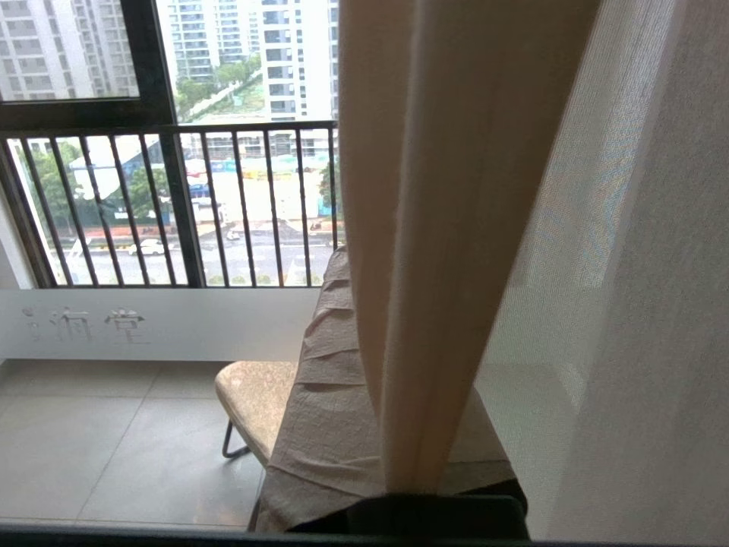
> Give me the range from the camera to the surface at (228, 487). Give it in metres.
1.56 m
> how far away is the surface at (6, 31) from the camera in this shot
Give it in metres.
1.62 m
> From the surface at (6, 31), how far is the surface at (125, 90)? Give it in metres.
0.44 m
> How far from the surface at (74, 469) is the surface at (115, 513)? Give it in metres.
0.27 m
